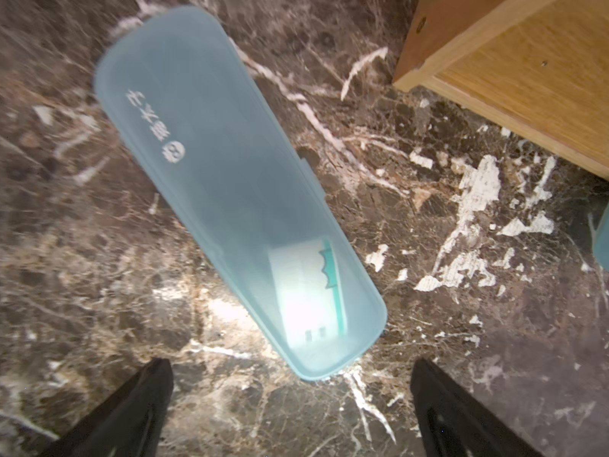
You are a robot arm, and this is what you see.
The depth at pixel [363, 316] is 168 mm.
From where the picture was taken, pixel [155, 238] is about 154 mm away.
In terms of distance to the camera, between pixel [95, 311] and pixel [499, 144] the larger belongs to pixel [499, 144].
From pixel [565, 131] to pixel [526, 219] it is 61 mm.
